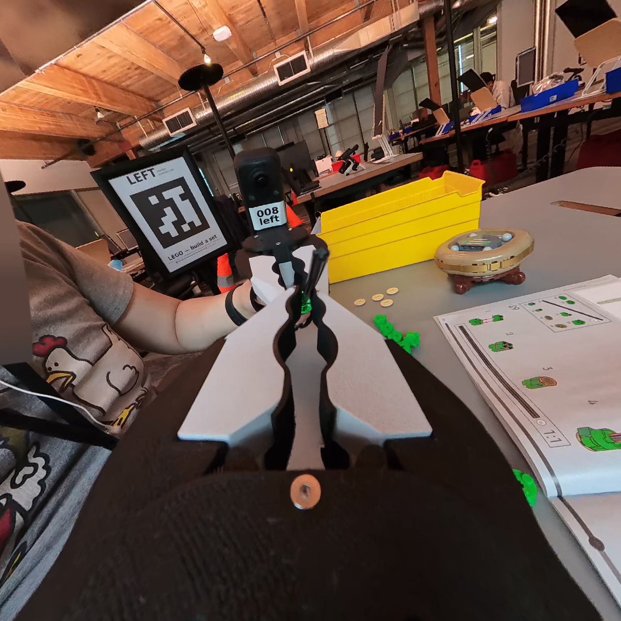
the surface at (446, 159) z-depth ... 4.127 meters.
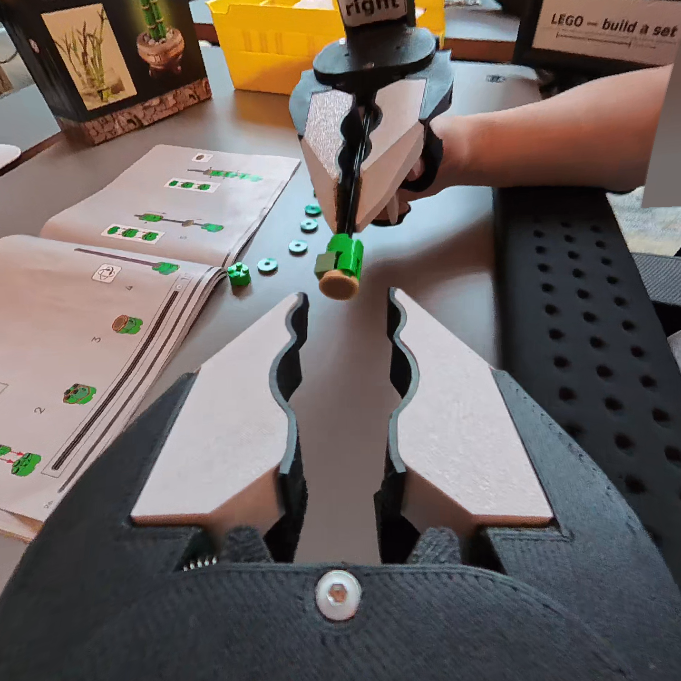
the surface at (361, 383) z-depth ... 0.236 meters.
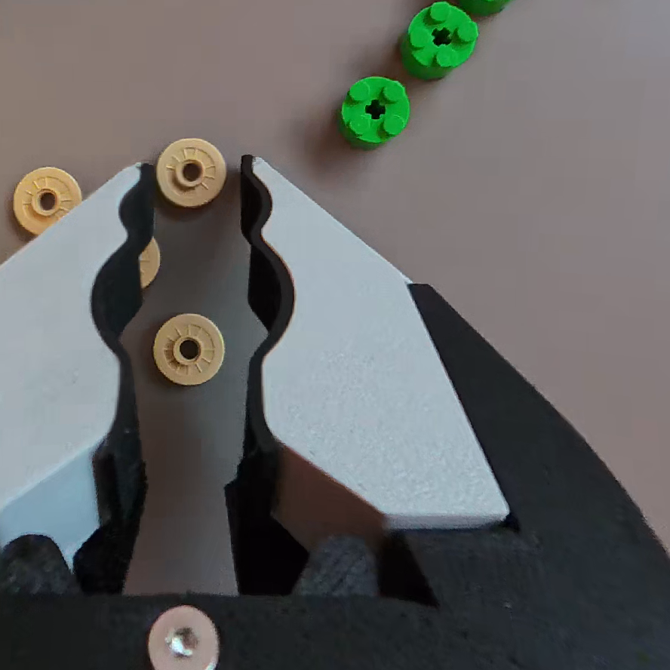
the surface at (535, 330) z-depth ... 0.165 meters.
